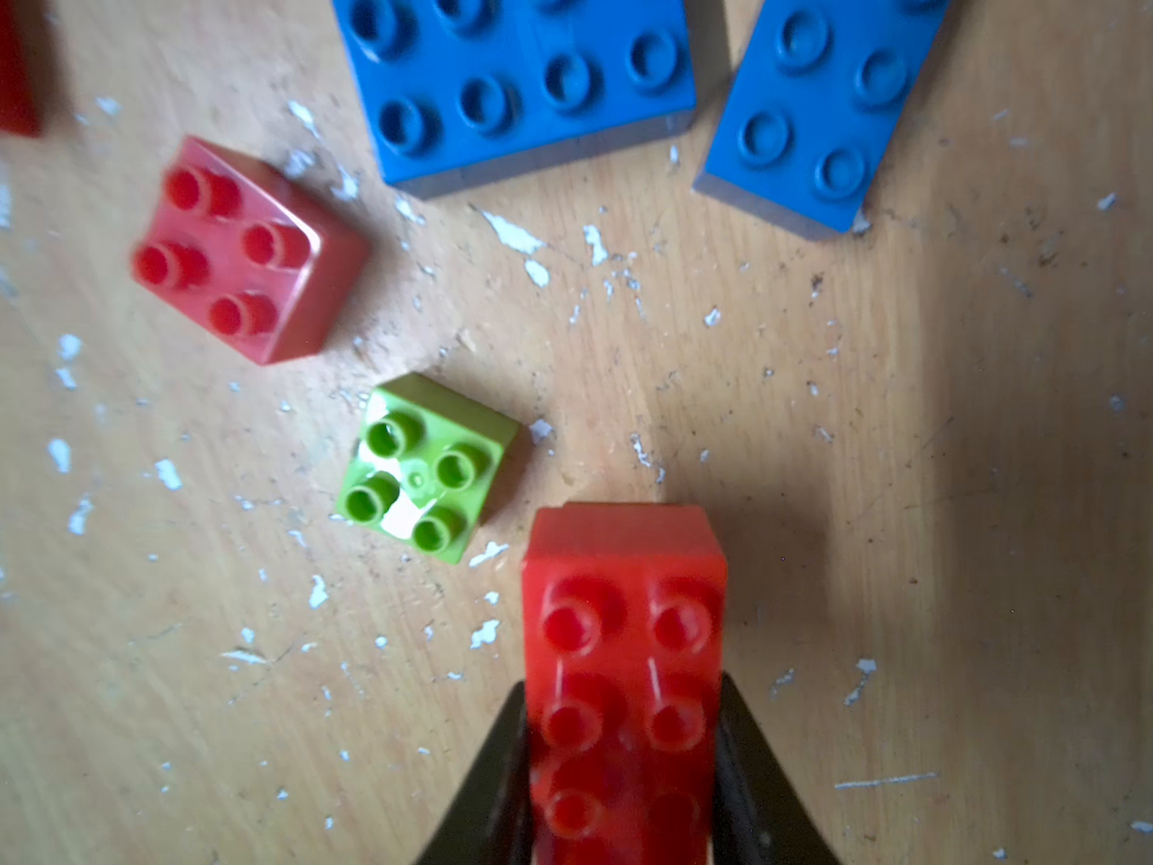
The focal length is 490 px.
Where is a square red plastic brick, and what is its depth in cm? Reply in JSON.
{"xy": [245, 250], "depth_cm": 9.6}
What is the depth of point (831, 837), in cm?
16.0
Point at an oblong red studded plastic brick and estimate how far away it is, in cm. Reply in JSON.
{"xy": [623, 600], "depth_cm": 7.2}
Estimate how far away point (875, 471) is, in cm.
12.9
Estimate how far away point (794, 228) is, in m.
0.109
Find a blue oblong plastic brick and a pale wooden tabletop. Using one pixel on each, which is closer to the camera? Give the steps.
Blue oblong plastic brick: pixel (515, 81), depth ≈ 9.1 cm
Pale wooden tabletop: pixel (955, 448), depth ≈ 12.7 cm
Depths: 9.1 < 12.7
Answer: blue oblong plastic brick
